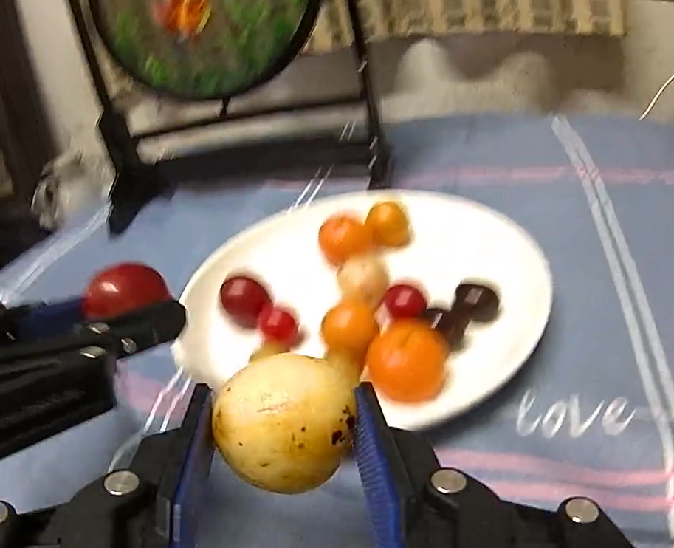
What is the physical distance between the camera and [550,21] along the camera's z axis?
29.02 inches

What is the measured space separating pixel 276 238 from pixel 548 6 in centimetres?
77.2

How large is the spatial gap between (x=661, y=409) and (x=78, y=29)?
0.688 m

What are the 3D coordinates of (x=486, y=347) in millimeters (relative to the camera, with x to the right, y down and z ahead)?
(92, 44, 264)

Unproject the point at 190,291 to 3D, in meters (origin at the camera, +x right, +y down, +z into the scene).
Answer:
(-0.109, 0.013, 0.327)

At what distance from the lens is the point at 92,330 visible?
0.137 metres

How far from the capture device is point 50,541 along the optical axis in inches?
2.27

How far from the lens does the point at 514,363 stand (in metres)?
0.215

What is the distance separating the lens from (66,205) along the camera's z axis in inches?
38.23

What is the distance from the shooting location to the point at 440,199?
1.241 ft

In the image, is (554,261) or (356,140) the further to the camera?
(356,140)

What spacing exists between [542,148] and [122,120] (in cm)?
53.4

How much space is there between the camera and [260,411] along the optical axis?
0.334ft

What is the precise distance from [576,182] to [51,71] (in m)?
1.661

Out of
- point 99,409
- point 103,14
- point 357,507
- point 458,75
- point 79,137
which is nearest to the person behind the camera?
point 99,409

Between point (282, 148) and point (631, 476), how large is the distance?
0.470 metres

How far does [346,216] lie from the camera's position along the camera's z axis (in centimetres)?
35.8

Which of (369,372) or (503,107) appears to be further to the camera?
(503,107)

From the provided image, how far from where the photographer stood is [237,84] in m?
0.477

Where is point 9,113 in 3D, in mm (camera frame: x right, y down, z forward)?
(-1109, -568, 1193)

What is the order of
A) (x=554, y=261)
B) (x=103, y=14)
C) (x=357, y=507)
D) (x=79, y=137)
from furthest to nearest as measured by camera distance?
1. (x=79, y=137)
2. (x=103, y=14)
3. (x=554, y=261)
4. (x=357, y=507)

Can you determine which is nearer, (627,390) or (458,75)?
(627,390)

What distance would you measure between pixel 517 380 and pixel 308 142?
1.189 ft
